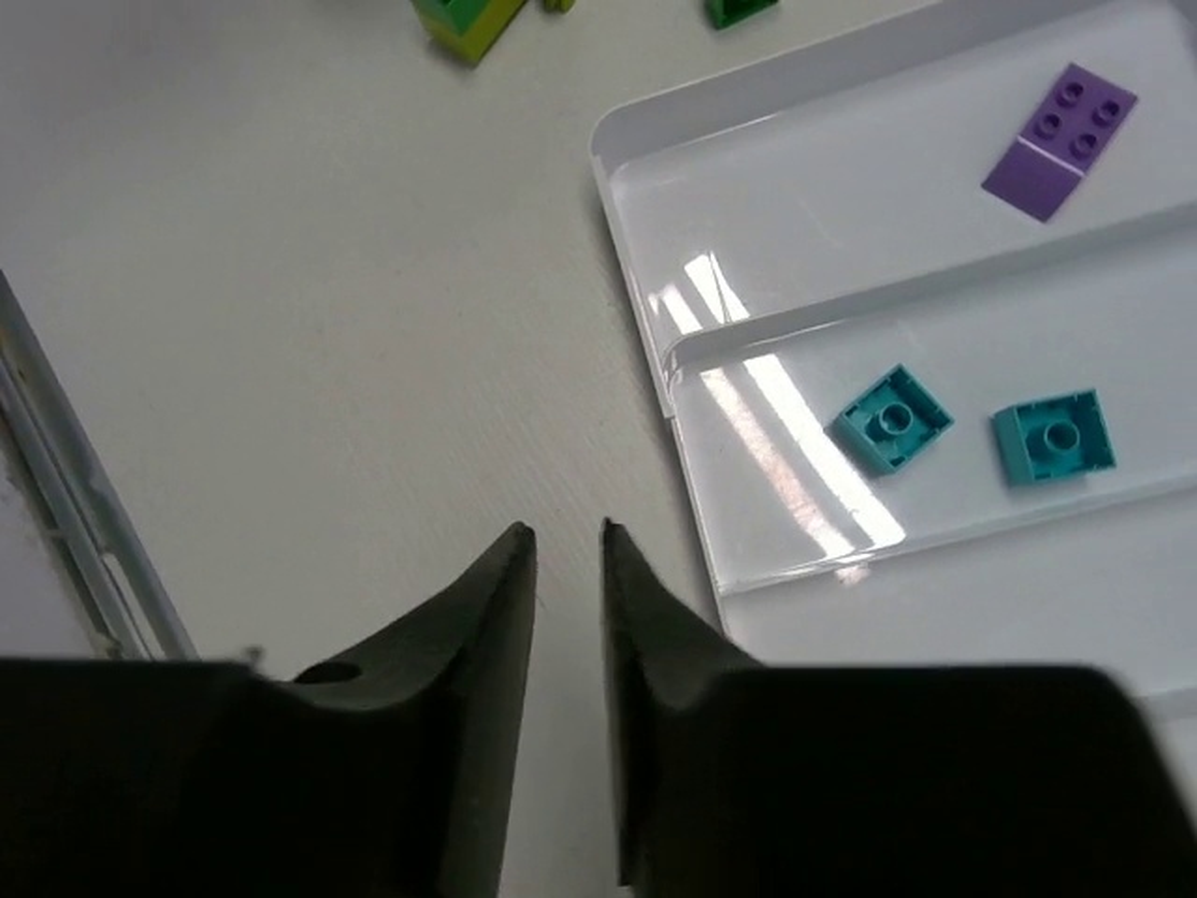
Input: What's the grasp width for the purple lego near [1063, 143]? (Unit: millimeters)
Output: roughly 32 mm
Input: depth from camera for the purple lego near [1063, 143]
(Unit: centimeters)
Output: Around 29.8 cm.
